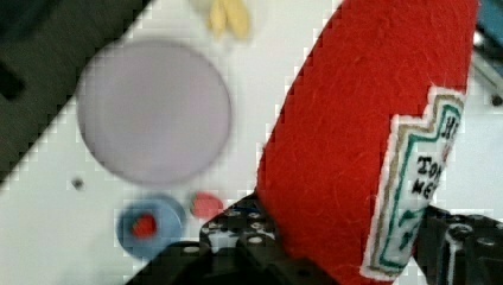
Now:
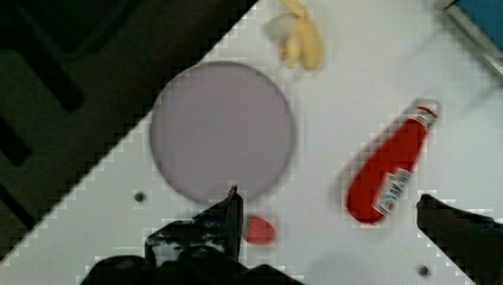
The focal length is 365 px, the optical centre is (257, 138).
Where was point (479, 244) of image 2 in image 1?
on the gripper
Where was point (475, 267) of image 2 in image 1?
on the gripper
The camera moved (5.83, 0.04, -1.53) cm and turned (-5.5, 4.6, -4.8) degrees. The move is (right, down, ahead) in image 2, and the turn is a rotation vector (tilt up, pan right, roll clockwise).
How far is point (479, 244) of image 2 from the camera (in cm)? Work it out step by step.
In image 1: it moves with the camera, so can't triangulate
Estimated depth ~ 12.3 cm
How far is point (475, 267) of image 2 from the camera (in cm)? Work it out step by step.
In image 1: it moves with the camera, so can't triangulate
Estimated depth ~ 12.6 cm
